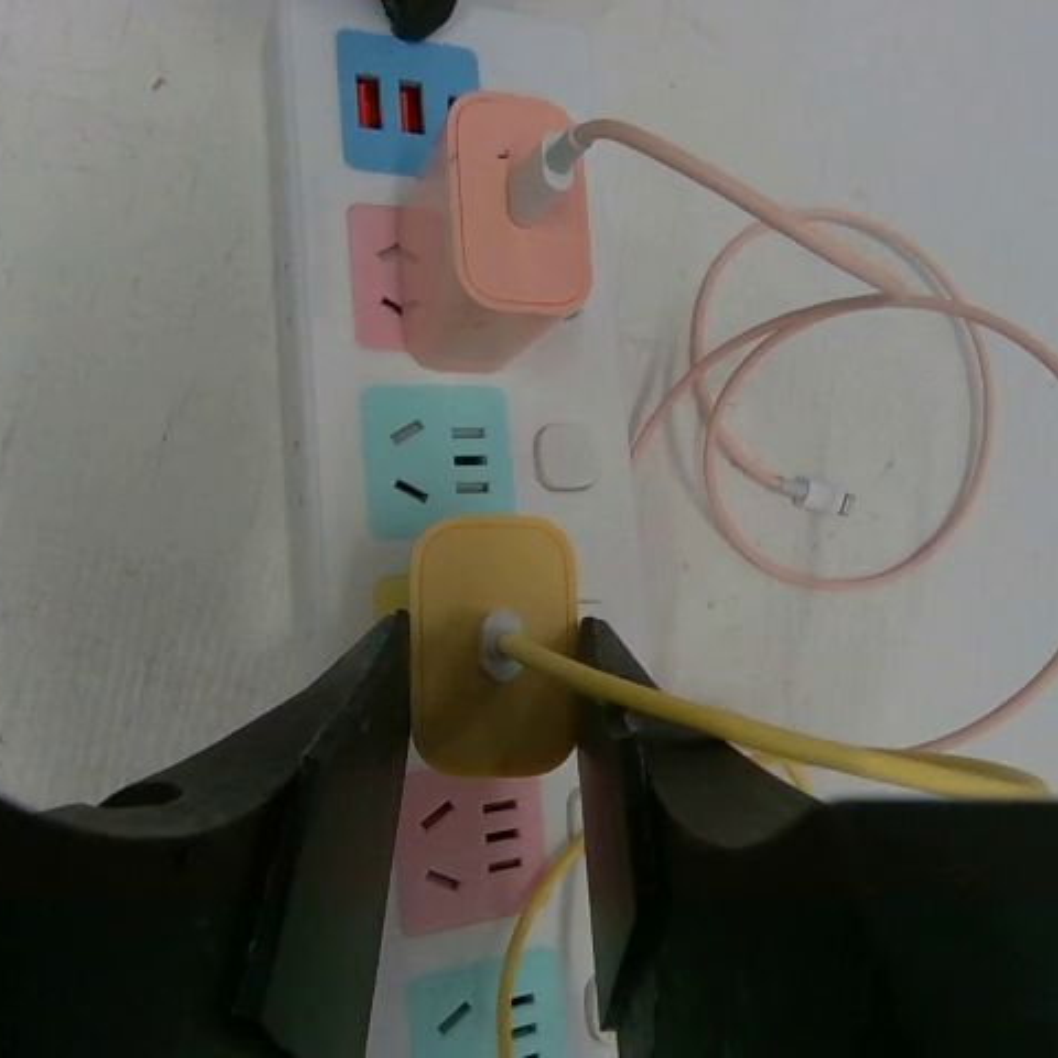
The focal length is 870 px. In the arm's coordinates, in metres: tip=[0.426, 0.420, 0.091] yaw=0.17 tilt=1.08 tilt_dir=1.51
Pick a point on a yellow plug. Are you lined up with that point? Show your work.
Yellow plug: pixel (479, 726)
Where the gripper would land if lowered straight down: (495, 637)
Gap right in the image ≈ -0.005 m
Gap up in the image ≈ -0.014 m
Image right, in the arm's axes = (cos(yaw), sin(yaw)) = (cos(0.17), sin(0.17)) = (0.986, 0.169)
Image up, in the arm's axes = (-sin(yaw), cos(yaw)) = (-0.169, 0.986)
Move = gap right × image right + gap up × image up = -0.005 × (0.986, 0.169) + (-0.014) × (-0.169, 0.986) = (-0.003, -0.015) m
Target = tip + move = (0.426, 0.420) + (-0.003, -0.015) = (0.423, 0.405) m
Distance to move = √((-0.003)² + (-0.015)²) = 0.015 m
Lined up (within 0.02 m)? 0.015 < 0.02, so yes
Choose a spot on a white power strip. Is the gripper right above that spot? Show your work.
White power strip: pixel (351, 541)
Where the gripper would land if lowered straight down: (495, 637)
Gap right in the image ≈ -0.013 m
Gap up in the image ≈ 0.024 m
Image right, in the arm's axes = (cos(yaw), sin(yaw)) = (cos(0.17), sin(0.17)) = (0.986, 0.169)
Image up, in the arm's axes = (-sin(yaw), cos(yaw)) = (-0.169, 0.986)
Move = gap right × image right + gap up × image up = -0.013 × (0.986, 0.169) + 0.024 × (-0.169, 0.986) = (-0.017, 0.021) m
Target = tip + move = (0.426, 0.420) + (-0.017, 0.021) = (0.409, 0.441) m
Distance to move = √((-0.017)² + 0.021²) = 0.027 m
Lined up (within 0.02 m)? 0.027 ≥ 0.02, so no
